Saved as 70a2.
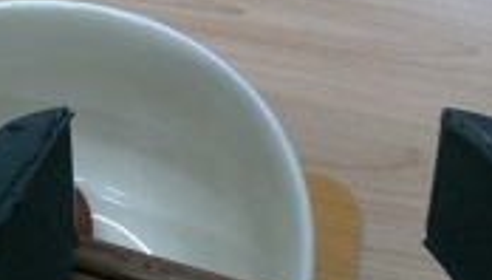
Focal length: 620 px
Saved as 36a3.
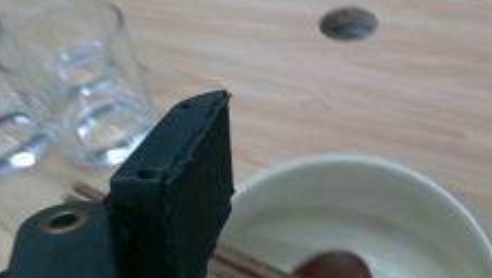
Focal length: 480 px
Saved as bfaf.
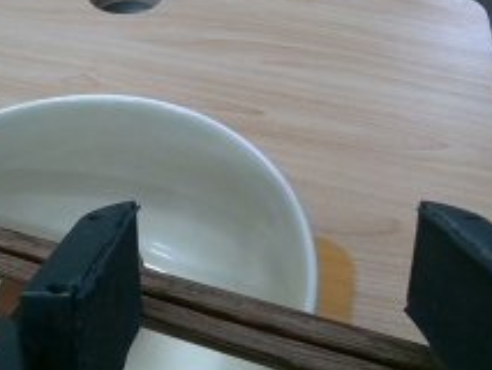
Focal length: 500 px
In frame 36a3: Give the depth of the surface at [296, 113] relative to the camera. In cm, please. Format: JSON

{"answer_cm": 33.2}

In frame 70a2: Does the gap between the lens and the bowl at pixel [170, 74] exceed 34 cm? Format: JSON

{"answer": false}

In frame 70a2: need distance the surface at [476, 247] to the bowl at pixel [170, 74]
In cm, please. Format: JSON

{"answer_cm": 8.6}

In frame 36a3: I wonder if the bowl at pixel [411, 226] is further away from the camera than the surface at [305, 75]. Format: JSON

{"answer": false}

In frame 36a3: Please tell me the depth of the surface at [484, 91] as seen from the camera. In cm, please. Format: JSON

{"answer_cm": 30.9}

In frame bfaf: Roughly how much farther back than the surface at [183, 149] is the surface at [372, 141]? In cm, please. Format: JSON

{"answer_cm": 9.9}

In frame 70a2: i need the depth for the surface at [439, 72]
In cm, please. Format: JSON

{"answer_cm": 24.7}

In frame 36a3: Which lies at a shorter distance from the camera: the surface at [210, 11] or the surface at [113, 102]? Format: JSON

{"answer": "surface at [113, 102]"}

